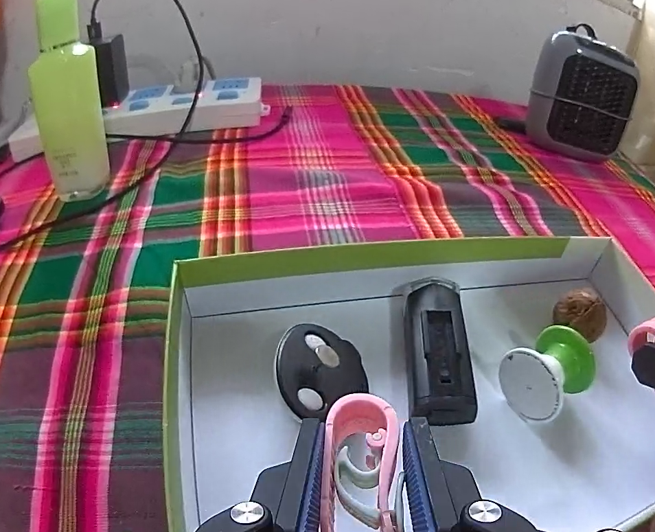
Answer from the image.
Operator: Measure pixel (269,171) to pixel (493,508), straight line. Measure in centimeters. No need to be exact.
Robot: About 26 cm.
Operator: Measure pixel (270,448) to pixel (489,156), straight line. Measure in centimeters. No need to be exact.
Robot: About 32 cm.
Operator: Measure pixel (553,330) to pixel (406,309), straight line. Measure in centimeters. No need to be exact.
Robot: About 7 cm.
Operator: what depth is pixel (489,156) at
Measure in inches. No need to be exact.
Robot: About 14 in.
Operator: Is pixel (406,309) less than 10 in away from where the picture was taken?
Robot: Yes.
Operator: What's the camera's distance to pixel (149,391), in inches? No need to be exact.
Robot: About 6 in.
